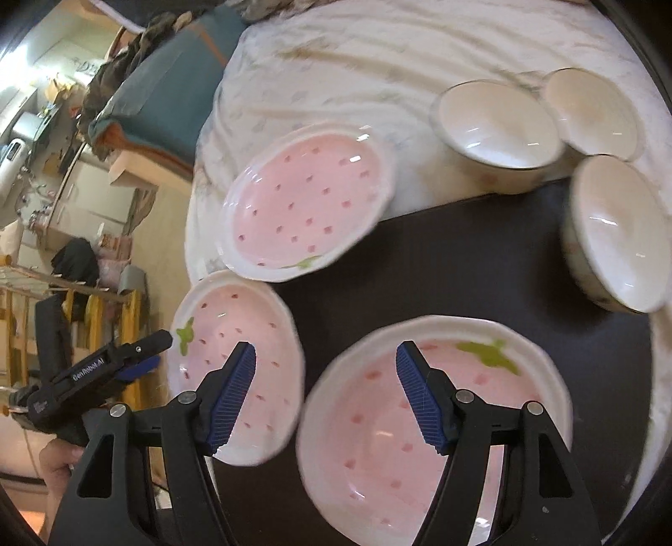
> What is the distance between the camera and the point at x=319, y=286?
23.5 centimetres
> distance from camera to the point at x=321, y=462?
16.4 centimetres
> Could you check if the point at x=363, y=241 is closer to the camera than 28 centimetres? (yes/no)
Yes
